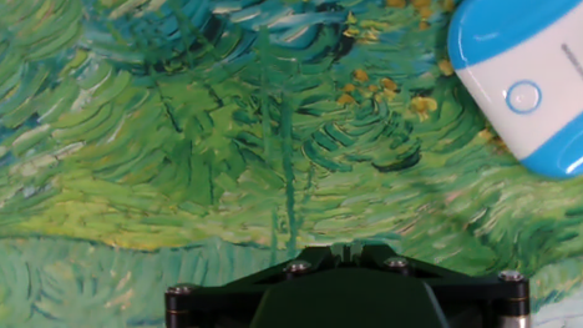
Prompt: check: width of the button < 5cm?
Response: Yep.

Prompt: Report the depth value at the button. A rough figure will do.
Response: Approximately 44cm.

